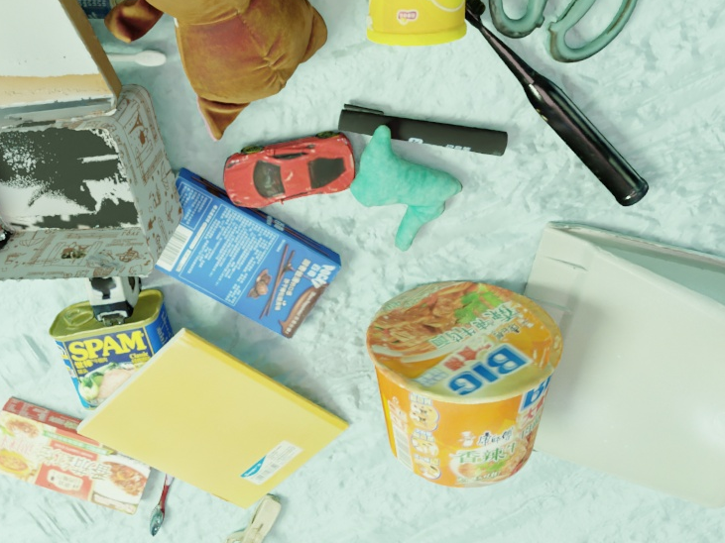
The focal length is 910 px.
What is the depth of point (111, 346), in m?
0.777
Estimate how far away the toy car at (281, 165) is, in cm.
72.8
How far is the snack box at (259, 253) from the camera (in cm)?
77.0
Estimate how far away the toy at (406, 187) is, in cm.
72.6
